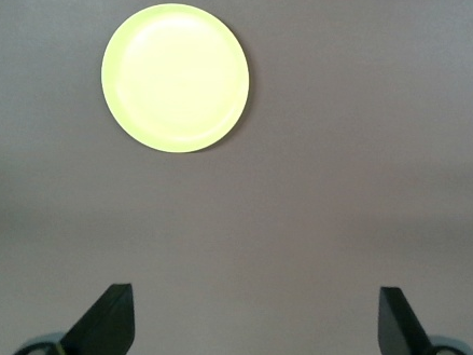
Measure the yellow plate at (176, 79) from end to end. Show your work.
True size ≈ 18.6 cm
Endpoints: (175, 3), (175, 152)
Size in the image = 152 - 3 = 149 px
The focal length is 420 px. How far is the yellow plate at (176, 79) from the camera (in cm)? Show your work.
Depth = focal length · true size / size in the image = 420 · 18.6 / 149 = 52.4 cm
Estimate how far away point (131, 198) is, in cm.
56.4
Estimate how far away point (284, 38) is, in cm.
52.9
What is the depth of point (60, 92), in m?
0.540
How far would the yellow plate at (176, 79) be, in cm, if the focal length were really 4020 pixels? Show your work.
Depth = focal length · true size / size in the image = 4020 · 18.6 / 149 = 501.8 cm
